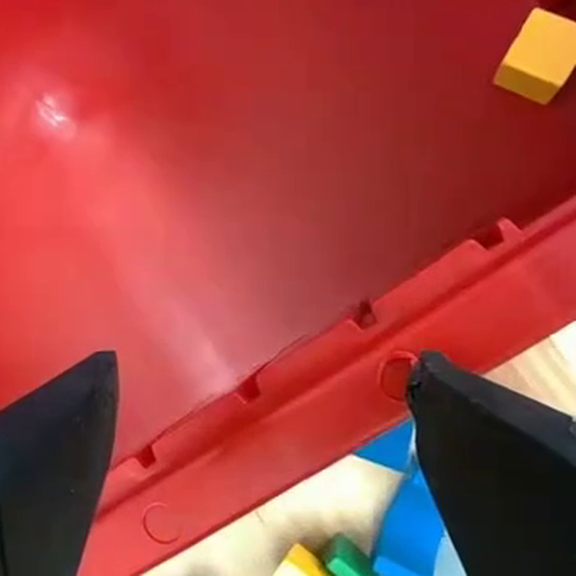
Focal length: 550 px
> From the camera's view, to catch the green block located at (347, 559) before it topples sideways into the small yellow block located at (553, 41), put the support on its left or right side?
right
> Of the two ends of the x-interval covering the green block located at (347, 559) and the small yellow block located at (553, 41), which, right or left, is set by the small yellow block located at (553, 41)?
right
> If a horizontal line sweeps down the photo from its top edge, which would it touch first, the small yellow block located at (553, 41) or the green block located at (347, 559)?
the small yellow block
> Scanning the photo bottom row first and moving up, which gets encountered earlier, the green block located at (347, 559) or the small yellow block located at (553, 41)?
the green block
